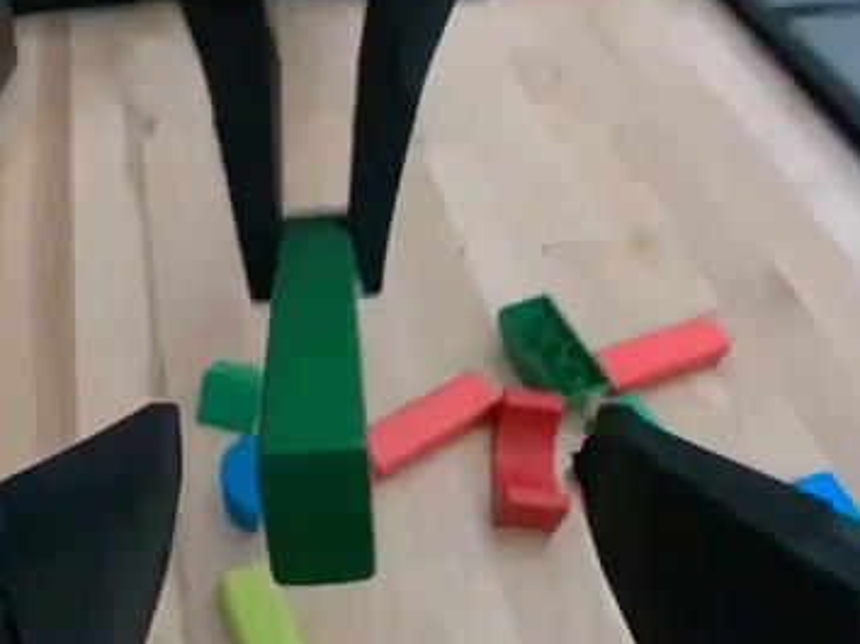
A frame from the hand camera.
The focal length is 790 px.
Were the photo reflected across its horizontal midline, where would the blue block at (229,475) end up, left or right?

Left

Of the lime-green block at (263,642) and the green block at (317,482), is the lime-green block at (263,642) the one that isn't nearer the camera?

Yes

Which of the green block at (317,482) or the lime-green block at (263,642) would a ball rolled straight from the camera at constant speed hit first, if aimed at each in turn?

The green block

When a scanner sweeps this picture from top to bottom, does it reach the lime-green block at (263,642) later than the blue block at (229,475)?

Yes

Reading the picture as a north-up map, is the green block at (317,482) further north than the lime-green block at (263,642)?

Yes

